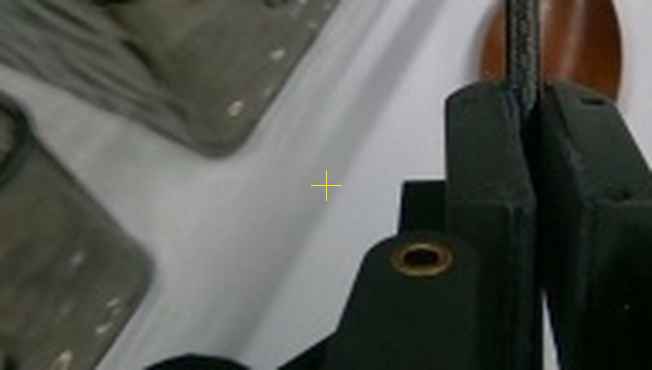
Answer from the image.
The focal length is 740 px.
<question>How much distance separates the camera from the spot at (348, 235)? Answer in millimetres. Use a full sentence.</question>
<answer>Relative to the camera, the spot at (348, 235) sits at a depth of 208 millimetres.</answer>
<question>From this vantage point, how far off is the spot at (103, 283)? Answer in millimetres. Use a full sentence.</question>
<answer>From the look of it, the spot at (103, 283) is 187 millimetres from the camera.</answer>
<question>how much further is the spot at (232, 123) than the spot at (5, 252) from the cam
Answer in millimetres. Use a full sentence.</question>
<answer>How much farther the spot at (232, 123) is than the spot at (5, 252) from the camera: 62 millimetres.</answer>
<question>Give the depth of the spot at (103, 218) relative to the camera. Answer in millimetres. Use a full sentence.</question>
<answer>From the look of it, the spot at (103, 218) is 177 millimetres from the camera.</answer>
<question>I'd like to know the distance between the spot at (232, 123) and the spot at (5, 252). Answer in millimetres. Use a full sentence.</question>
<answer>The actual distance between the spot at (232, 123) and the spot at (5, 252) is close to 76 millimetres.</answer>
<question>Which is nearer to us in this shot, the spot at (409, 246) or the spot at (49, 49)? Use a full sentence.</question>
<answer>Comparing the spot at (409, 246) and the spot at (49, 49), the smaller distance from the camera belongs to the spot at (409, 246).</answer>
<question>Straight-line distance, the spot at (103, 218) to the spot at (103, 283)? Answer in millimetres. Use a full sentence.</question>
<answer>The distance from the spot at (103, 218) to the spot at (103, 283) is 19 millimetres.</answer>
